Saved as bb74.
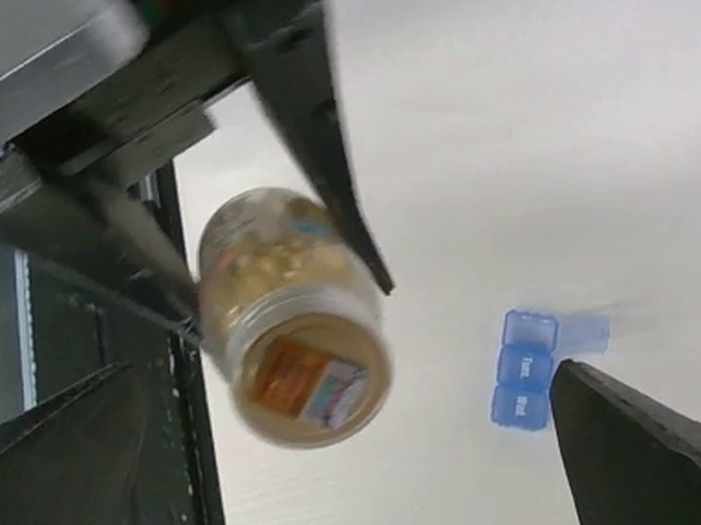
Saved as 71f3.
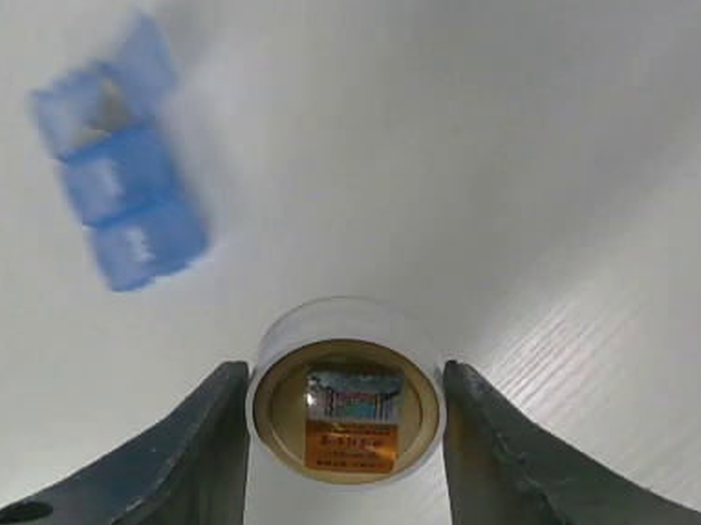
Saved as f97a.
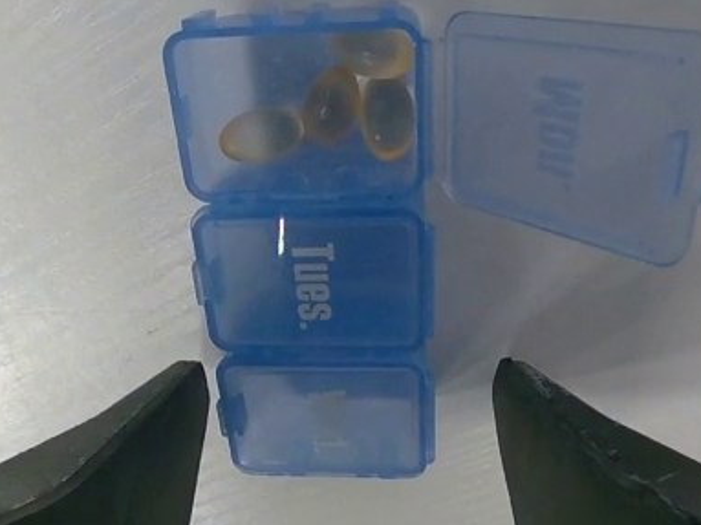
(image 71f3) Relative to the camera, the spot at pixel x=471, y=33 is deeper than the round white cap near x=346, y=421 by 14.3 cm.
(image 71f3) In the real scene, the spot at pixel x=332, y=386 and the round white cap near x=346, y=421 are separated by 0.8 cm, point to point.
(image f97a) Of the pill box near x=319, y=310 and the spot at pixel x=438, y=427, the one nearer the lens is the pill box near x=319, y=310.
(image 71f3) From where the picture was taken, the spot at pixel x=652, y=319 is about 27.9 cm away.
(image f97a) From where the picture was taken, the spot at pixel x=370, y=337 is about 12.5 cm away.
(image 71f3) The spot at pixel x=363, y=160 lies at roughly 29.0 cm from the camera.
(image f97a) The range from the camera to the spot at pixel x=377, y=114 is 11.7 cm.
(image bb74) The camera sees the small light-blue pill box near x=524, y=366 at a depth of 52.2 cm.
